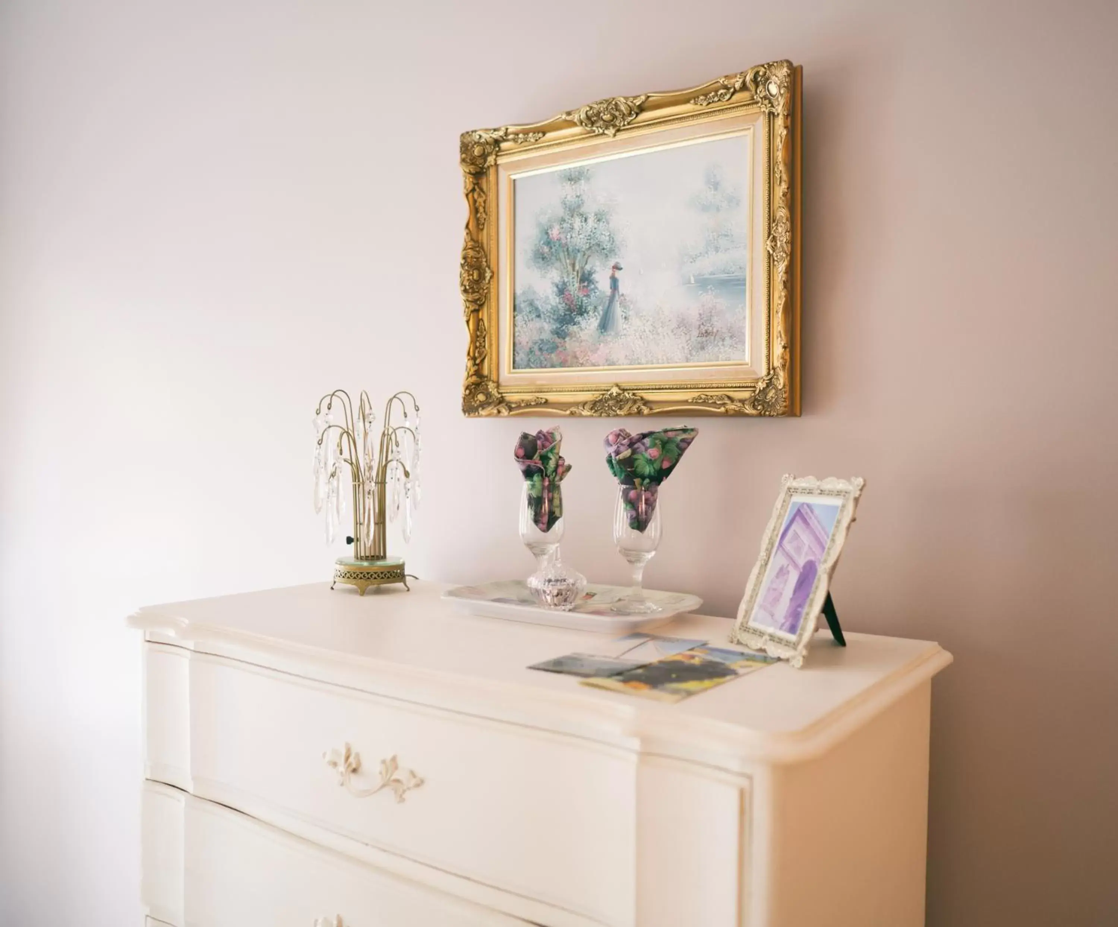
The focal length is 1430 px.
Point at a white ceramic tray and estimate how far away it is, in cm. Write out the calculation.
Position in the image: (577, 617)
Endpoints: (443, 597), (693, 611)
Size in the image = √((693 − 443)² + (611 − 597)²) = 250 px
Actual size ≈ 35.6 cm
Distance from the camera = focal length × actual size ÷ size in the image = 1430 × 35.6 ÷ 250 = 203.6 cm
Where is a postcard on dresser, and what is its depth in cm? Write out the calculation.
Position in the image: (683, 673)
Endpoints: (583, 685), (775, 658)
Size in the image = √((775 − 583)² + (685 − 658)²) = 194 px
Actual size ≈ 23.2 cm
Distance from the camera = focal length × actual size ÷ size in the image = 1430 × 23.2 ÷ 194 = 171.0 cm
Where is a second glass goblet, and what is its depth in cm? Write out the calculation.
Position in the image: (636, 544)
Endpoints: (636, 489), (636, 614)
Size in the image = 614 − 489 = 125 px
Actual size ≈ 17.6 cm
Distance from the camera = focal length × actual size ÷ size in the image = 1430 × 17.6 ÷ 125 = 201.3 cm
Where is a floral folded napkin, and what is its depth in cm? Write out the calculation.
Position in the image: (542, 475)
Endpoints: (538, 432), (548, 530)
Size in the image = √((548 − 538)² + (530 − 432)²) = 99 px
Actual size ≈ 14.2 cm
Distance from the camera = focal length × actual size ÷ size in the image = 1430 × 14.2 ÷ 99 = 205.1 cm
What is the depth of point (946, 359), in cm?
195.1
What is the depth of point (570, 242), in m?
2.261
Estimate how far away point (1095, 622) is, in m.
1.860
